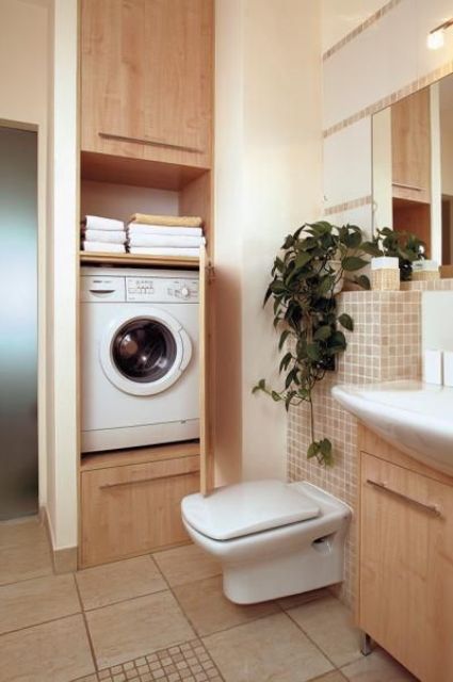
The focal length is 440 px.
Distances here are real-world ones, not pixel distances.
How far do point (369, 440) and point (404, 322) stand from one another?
48 centimetres

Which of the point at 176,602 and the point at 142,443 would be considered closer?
the point at 176,602

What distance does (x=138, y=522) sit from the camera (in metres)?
2.01

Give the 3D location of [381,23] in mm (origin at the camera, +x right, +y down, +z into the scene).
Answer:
(612, -1255, 1758)

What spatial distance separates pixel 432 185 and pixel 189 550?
1.85m

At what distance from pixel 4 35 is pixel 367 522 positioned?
277 centimetres

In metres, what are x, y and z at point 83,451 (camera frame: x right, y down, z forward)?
(-0.63, 0.48, 1.95)

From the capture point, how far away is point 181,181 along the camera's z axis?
238cm

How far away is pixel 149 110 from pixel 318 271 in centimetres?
107

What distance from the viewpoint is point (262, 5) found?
6.41 ft

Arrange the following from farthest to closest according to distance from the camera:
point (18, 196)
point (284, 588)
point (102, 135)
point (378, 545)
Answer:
point (18, 196) > point (102, 135) > point (284, 588) > point (378, 545)

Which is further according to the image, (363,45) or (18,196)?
(18,196)

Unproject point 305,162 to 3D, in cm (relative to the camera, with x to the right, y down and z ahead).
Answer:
(36, -82, 205)

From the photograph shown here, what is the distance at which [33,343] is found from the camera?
7.88ft

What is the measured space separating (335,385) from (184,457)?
794 mm

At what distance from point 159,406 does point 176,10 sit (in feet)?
6.00

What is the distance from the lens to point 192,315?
212cm

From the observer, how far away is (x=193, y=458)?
209cm

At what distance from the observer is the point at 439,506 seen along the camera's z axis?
1128 millimetres

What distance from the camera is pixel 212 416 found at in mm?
2227

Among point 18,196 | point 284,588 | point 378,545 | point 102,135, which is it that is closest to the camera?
point 378,545

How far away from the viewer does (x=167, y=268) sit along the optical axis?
2156mm

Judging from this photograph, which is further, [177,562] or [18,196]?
[18,196]
